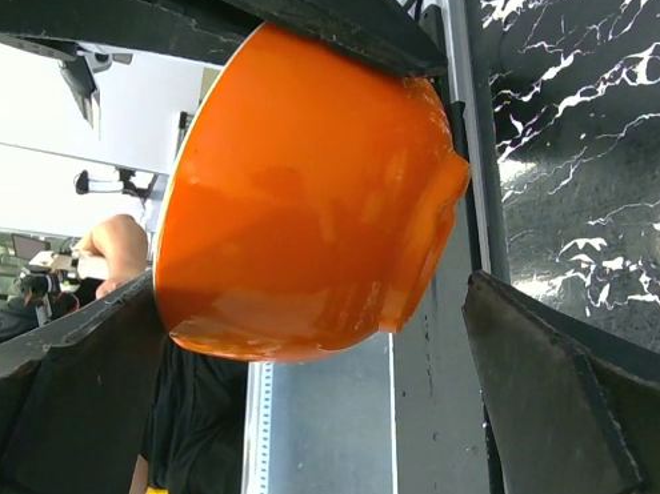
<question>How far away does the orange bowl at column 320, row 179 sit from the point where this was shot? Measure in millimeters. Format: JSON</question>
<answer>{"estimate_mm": 119}</answer>
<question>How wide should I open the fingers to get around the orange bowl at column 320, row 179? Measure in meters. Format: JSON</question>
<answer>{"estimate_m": 0.070}</answer>
